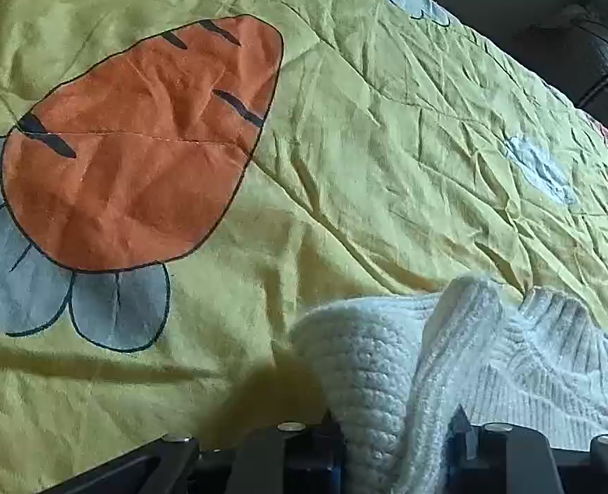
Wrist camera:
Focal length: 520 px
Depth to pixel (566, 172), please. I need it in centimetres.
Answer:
Close to 38.8 cm.
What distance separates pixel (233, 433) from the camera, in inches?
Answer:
Approximately 6.2 in.
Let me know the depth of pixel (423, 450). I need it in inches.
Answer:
Estimated at 4.2 in.
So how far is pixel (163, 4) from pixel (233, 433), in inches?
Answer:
I'd say 8.6 in.
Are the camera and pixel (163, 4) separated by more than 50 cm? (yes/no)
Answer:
no
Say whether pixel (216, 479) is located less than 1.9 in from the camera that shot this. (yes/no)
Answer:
no
